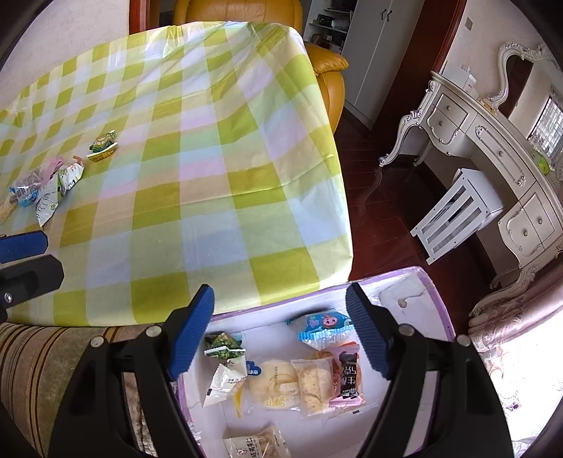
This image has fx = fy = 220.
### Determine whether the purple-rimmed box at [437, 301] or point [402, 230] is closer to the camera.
The purple-rimmed box at [437, 301]

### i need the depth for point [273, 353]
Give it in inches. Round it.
Approximately 10 in

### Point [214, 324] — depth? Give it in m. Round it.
Approximately 0.20 m

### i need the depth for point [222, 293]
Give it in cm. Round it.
Approximately 17 cm

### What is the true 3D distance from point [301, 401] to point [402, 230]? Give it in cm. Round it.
Approximately 111 cm

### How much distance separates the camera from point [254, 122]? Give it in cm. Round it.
Approximately 26 cm

